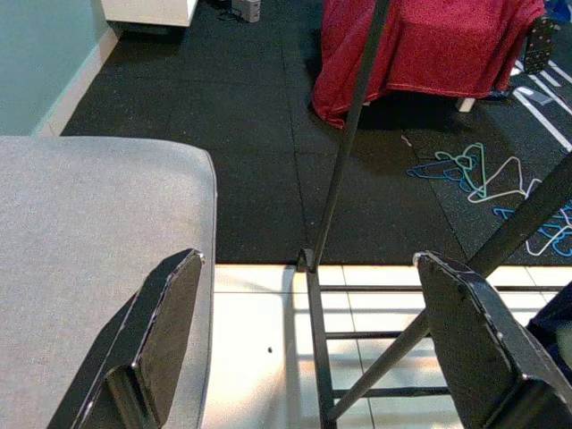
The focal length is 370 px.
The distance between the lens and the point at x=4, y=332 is 40.5 cm.
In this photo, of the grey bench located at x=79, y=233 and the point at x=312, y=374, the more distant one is the point at x=312, y=374.
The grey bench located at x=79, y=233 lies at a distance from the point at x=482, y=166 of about 135.1 cm.
